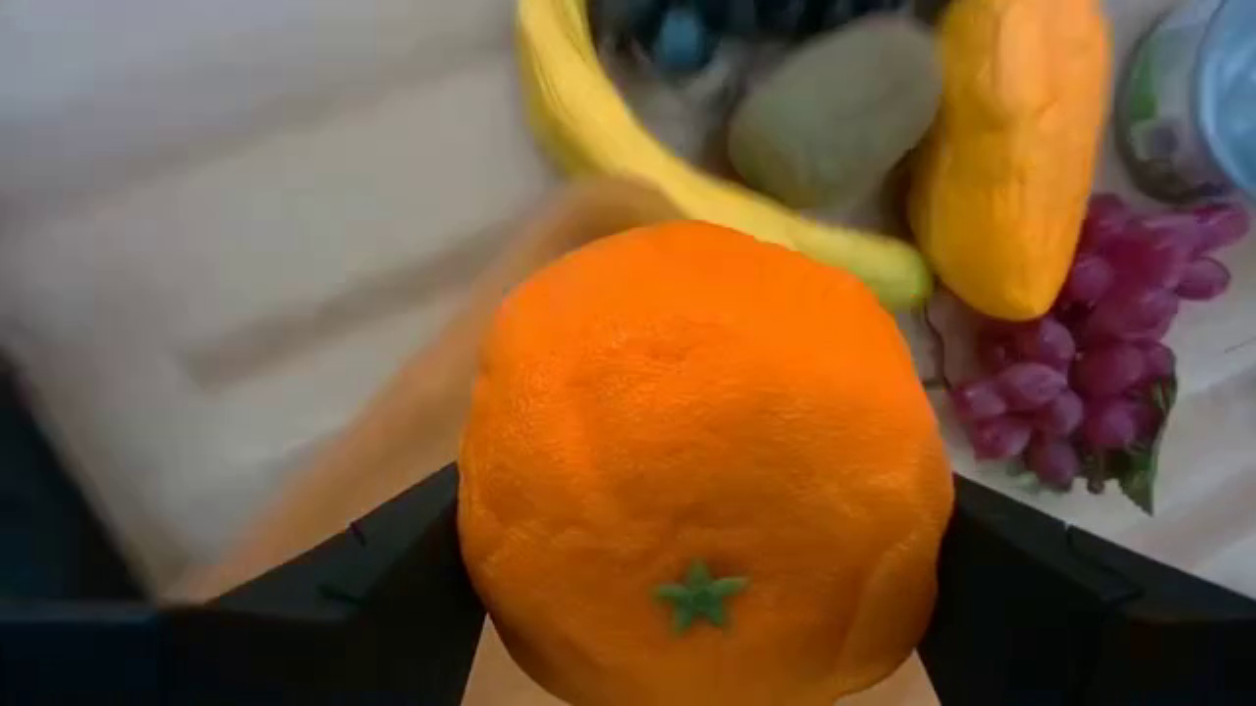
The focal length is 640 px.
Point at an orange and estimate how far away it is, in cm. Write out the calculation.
Position in the image: (709, 461)
Opposite edges: (460, 463), (948, 463)
Size in the image = 948 − 460 = 488 px
Actual size ≈ 6.0 cm
Depth = focal length × actual size / size in the image = 640 × 6.0 / 488 = 7.9 cm
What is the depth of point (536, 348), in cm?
7.8
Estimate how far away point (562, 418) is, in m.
0.074
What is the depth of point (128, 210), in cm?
20.2
